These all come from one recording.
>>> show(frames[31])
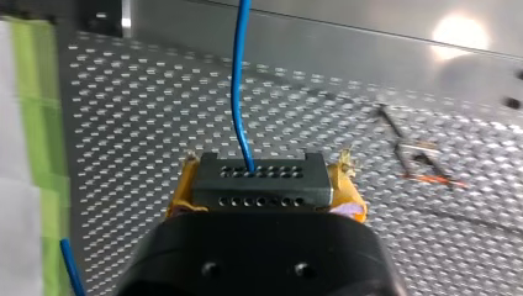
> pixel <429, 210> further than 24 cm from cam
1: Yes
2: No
1
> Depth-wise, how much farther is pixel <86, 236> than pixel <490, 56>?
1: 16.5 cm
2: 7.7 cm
1
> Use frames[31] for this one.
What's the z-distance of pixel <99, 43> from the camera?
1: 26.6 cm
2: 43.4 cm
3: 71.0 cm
2
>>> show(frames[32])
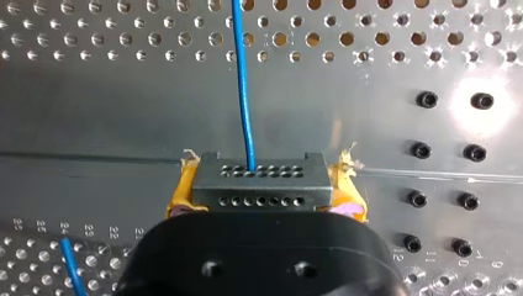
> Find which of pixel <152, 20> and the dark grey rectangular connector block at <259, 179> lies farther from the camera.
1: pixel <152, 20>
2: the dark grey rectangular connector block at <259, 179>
1
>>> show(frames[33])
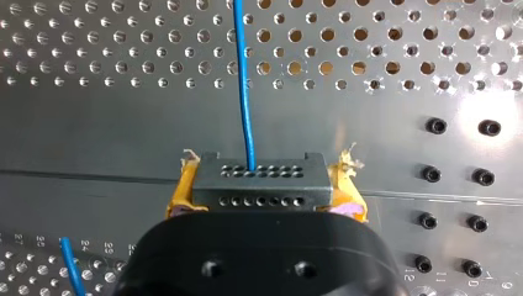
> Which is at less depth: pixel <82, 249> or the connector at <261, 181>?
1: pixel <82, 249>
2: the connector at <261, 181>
2
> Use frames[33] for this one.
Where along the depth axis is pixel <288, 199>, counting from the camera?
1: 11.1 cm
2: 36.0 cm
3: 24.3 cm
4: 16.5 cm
1
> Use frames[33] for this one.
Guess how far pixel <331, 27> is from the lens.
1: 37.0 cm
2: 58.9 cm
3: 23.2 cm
3
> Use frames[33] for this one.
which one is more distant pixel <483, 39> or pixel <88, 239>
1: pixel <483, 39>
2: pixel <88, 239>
2
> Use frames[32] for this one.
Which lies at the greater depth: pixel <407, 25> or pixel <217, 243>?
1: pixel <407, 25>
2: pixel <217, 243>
1
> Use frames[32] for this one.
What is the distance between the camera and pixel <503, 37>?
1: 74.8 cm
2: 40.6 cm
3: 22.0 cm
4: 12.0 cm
3
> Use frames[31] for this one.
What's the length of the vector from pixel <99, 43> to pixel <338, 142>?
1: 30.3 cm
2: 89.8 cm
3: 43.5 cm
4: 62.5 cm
1
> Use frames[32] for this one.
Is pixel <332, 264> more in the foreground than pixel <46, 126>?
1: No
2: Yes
2
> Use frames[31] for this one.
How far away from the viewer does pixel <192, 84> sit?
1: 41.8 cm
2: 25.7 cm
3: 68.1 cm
1
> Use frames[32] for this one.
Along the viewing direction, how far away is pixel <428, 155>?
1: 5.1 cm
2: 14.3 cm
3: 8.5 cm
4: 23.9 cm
4
